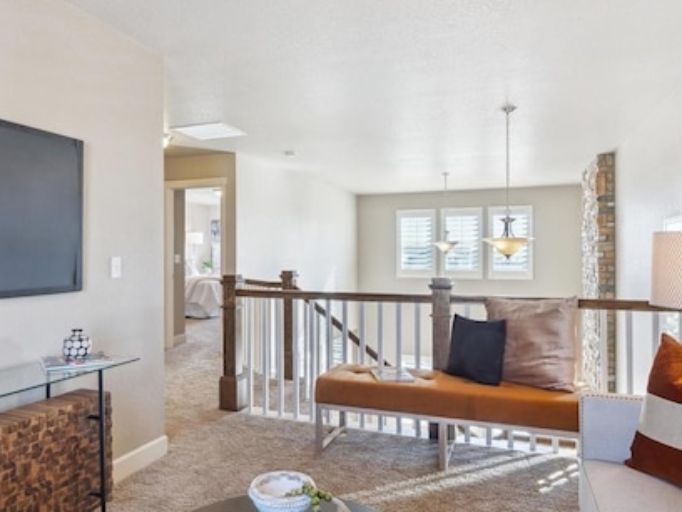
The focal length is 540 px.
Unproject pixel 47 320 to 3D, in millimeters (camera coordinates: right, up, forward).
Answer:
(-1428, -314, 2505)

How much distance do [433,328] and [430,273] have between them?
7150 mm

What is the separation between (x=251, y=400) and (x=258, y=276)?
102 inches

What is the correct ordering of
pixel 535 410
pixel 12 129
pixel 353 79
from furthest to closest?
1. pixel 353 79
2. pixel 535 410
3. pixel 12 129

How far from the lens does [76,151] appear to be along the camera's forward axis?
2636 millimetres

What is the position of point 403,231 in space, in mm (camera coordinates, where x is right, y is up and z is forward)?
(1206, 484, 11054)

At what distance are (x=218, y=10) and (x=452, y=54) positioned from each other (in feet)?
4.87

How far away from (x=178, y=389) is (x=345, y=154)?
3411 mm

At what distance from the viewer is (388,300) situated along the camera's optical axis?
154 inches

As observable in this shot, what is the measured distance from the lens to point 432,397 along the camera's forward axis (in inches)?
126

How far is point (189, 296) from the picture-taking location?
9.97 m

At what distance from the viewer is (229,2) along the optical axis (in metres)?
2.64

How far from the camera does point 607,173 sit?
678 cm

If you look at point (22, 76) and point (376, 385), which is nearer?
point (22, 76)

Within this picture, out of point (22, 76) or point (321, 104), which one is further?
point (321, 104)

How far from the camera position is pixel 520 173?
334 inches

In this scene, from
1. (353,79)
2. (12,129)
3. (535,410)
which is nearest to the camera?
(12,129)

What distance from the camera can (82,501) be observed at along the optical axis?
7.77ft

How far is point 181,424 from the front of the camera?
3968 millimetres

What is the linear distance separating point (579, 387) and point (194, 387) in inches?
131

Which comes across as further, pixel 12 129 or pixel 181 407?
pixel 181 407

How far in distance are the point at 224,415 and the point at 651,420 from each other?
3.04 m

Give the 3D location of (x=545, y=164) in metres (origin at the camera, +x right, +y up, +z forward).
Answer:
(2.74, 1.24, 7.76)
